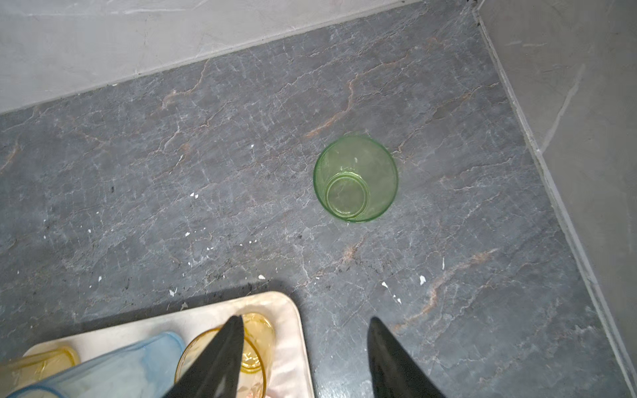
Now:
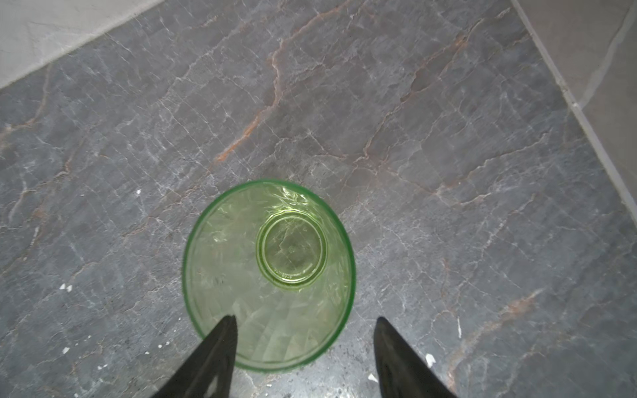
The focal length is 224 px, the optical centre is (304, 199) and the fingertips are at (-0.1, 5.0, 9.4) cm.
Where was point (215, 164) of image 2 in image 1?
[304, 138]
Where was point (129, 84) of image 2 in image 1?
[257, 81]
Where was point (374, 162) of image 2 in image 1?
[404, 155]
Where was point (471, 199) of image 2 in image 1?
[461, 188]
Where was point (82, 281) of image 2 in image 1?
[205, 193]
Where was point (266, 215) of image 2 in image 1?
[333, 173]
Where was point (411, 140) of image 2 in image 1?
[428, 146]
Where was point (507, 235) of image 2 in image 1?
[480, 213]
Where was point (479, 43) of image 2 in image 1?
[478, 99]
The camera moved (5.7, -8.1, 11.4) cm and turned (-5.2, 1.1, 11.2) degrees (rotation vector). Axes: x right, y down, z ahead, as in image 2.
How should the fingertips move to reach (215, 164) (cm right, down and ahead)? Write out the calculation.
Match in image 1: (304, 138)
Lens distortion: small
With the camera's turn undone = (304, 138) rotated by (5.2, -1.1, -11.2) degrees = (285, 117)
Shift in x = 285 - 215 = 70 px
Pixels from centre = 285 - 304 = -19 px
Depth = (focal length * move right - pixels from centre * move ahead) / shift = (224 * 5.7 - (-19) * 11.4) / 70 = (1276.8 - (-216.6)) / 70 = 1493.4 / 70 = 21.3 cm
Right of the camera: about -8.5 cm
Down from the camera: about -3.1 cm
From the fingertips = (right, down, depth) - fingertips = (-8.5, -3.1, 21.3) - (-0.1, 5.0, 9.4) = (-8.4, -8.1, 11.9) cm
Would closing now pinch that exact spot? no
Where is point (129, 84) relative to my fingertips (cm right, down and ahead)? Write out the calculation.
Match in image 1: (257, 81)
Lens distortion: small
With the camera's turn undone = (257, 81) rotated by (5.2, -1.1, -11.2) degrees = (225, 66)
Shift in x = 225 - 129 = 96 px
Pixels from centre = 225 - 304 = -79 px
Depth = (focal length * move right - pixels from centre * move ahead) / shift = (224 * 5.7 - (-79) * 11.4) / 96 = (1276.8 - (-900.6)) / 96 = 2177.4 / 96 = 22.7 cm
Right of the camera: about -17.7 cm
Down from the camera: about -10.9 cm
From the fingertips = (right, down, depth) - fingertips = (-17.7, -10.9, 22.7) - (-0.1, 5.0, 9.4) = (-17.6, -15.9, 13.3) cm
Would closing now pinch that exact spot? no
